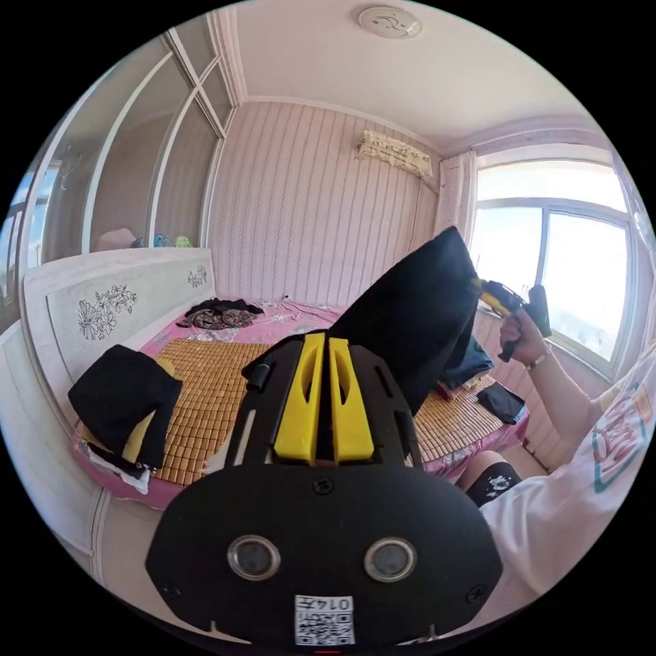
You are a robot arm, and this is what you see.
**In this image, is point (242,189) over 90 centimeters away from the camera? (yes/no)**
Yes

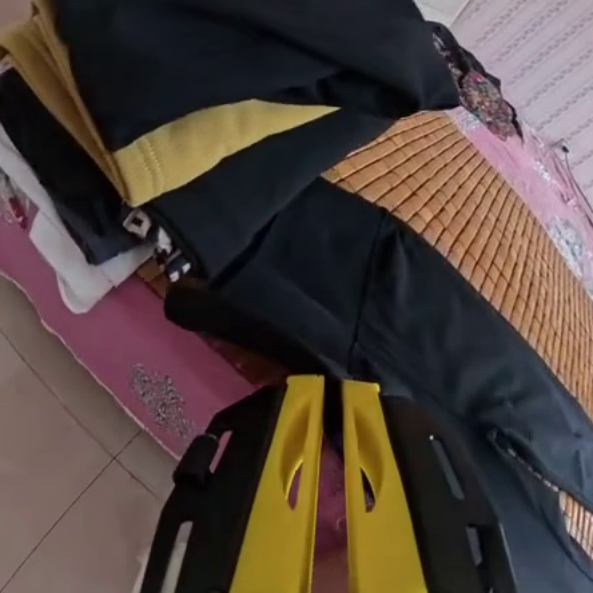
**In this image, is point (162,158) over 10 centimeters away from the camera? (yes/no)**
Yes

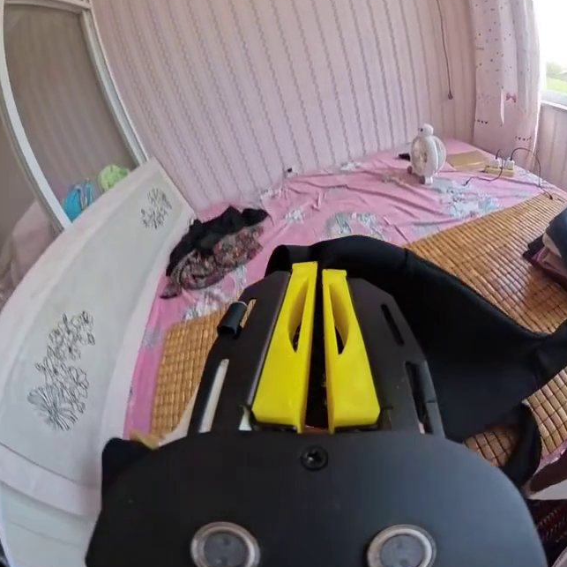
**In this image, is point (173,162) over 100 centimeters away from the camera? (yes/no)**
Yes

